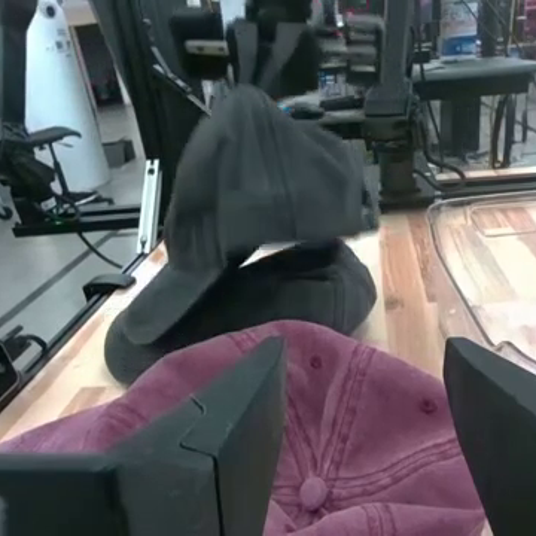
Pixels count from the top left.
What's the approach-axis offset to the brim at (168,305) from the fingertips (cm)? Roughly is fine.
26 centimeters along the approach axis.

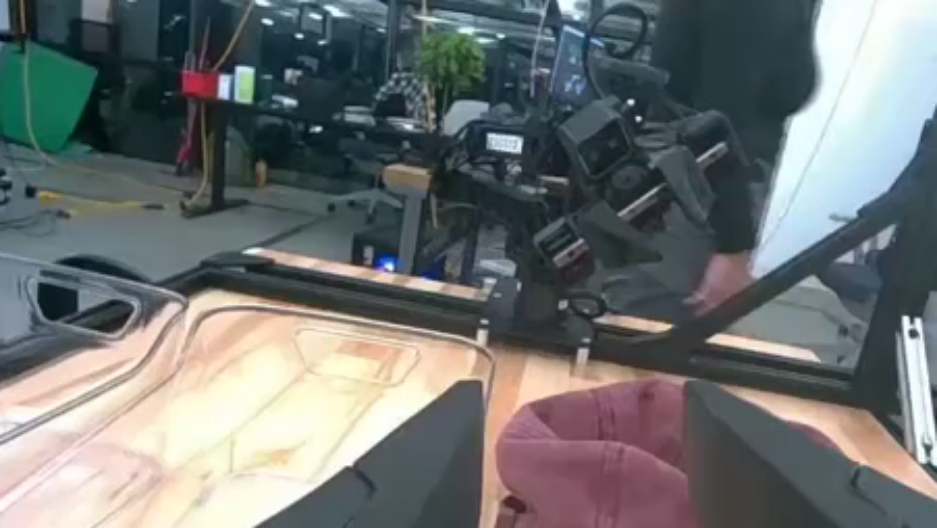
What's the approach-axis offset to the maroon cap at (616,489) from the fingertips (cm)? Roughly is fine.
19 centimeters along the approach axis.

